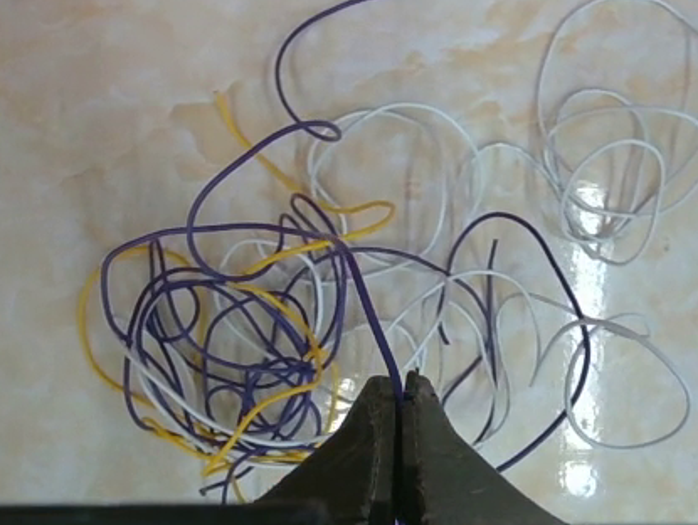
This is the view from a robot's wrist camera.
Estimate how far from the lens the spot at pixel (476, 271) is.
276 millimetres
Estimate how far from the lens the spot at pixel (426, 492) is.
80 millimetres
Estimate how far from the lens the spot at pixel (56, 359) is.
278 millimetres
Estimate how far from the lens the spot at pixel (295, 41) is.
266 millimetres
